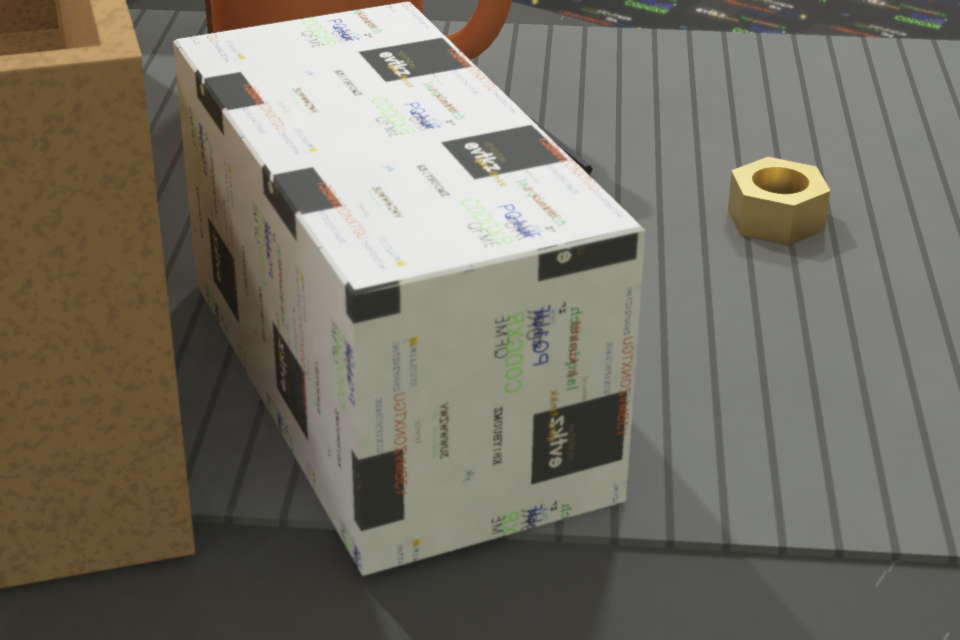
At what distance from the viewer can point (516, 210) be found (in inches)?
14.15

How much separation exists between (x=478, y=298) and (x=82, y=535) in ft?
0.334

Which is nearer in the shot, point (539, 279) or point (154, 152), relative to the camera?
point (539, 279)

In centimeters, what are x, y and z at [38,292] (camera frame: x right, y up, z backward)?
(-8.6, 0.5, -33.3)

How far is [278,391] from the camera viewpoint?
1.339ft

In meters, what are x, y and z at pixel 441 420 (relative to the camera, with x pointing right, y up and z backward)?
(-0.008, -0.021, -0.358)

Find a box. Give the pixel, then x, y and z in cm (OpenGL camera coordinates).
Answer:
[410, 280], at (-1.4, 0.8, -33.7)

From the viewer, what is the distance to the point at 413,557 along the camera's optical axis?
0.375 metres

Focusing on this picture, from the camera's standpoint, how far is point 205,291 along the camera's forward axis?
1.517 feet

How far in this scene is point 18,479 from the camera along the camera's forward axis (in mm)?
355

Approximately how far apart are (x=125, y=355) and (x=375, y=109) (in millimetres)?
91

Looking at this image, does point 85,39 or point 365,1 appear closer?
point 85,39

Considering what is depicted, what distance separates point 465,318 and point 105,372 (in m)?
0.074

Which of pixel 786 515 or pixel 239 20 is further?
pixel 239 20

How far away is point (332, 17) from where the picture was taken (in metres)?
0.444

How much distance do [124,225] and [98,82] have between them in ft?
0.100

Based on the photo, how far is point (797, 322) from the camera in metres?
0.460

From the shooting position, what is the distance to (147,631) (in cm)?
36.1
